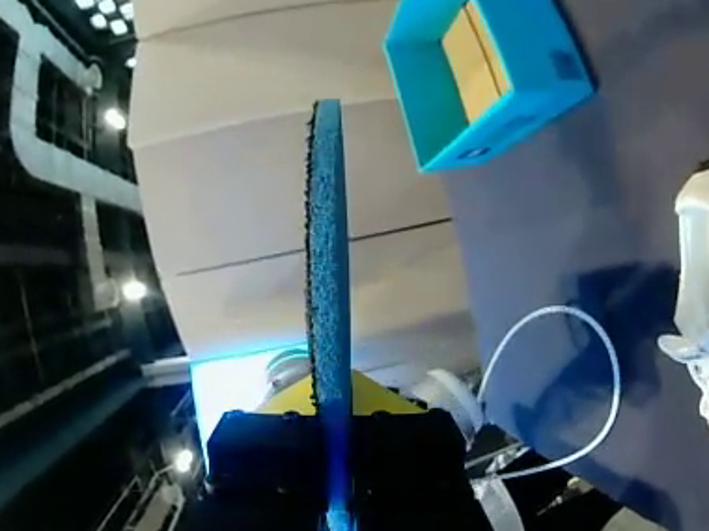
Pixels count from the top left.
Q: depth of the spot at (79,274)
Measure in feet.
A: 16.3 feet.
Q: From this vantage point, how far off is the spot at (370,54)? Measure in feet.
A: 6.2 feet.
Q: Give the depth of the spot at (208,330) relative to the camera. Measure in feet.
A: 6.5 feet.
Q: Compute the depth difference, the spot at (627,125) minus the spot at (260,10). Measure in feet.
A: -4.9 feet.
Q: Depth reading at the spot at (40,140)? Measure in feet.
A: 13.0 feet.
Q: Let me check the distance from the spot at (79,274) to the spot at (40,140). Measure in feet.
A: 7.0 feet.
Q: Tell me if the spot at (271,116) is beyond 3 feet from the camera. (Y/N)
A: Y.
